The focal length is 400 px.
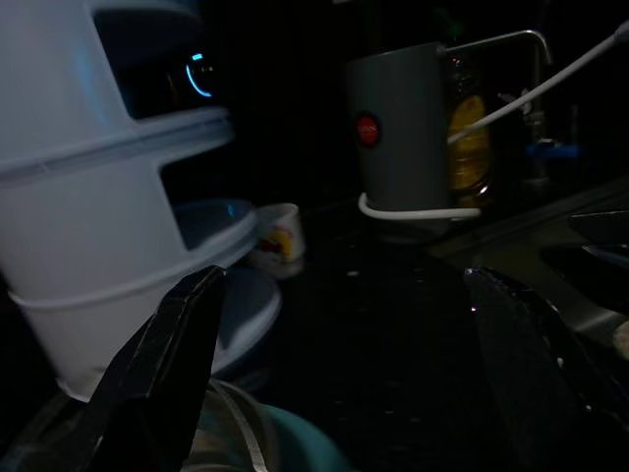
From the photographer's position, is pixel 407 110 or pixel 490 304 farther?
pixel 407 110

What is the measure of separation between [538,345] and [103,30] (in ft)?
1.27

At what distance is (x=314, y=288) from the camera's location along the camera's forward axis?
48.6 centimetres

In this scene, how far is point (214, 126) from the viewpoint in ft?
1.22

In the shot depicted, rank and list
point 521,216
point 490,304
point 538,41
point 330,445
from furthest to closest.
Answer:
point 521,216
point 538,41
point 330,445
point 490,304

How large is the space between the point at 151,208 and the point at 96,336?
0.12 meters

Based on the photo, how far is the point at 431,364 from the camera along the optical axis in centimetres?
32.1

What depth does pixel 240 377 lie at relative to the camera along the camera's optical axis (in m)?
0.35

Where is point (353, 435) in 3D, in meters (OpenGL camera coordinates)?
(0.025, -0.139, -0.270)

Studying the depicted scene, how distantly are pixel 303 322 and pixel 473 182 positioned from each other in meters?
0.37

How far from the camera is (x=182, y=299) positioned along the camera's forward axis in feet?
0.28

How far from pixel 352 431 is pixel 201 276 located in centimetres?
22.4

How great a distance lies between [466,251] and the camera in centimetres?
55.6

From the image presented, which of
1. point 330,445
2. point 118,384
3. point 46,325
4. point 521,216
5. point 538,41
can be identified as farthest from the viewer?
point 521,216

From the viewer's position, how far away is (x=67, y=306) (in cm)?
33.1

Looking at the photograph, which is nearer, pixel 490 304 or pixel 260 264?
pixel 490 304

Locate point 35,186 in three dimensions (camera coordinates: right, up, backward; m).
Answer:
(-0.208, 0.032, -0.298)

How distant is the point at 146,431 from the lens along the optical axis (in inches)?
2.56

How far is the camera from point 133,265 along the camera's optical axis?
32.5 centimetres

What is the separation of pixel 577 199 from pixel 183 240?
58.1cm

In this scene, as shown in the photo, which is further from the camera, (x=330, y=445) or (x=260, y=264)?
(x=260, y=264)

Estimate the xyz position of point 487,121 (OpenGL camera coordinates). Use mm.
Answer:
(242, 153, -567)
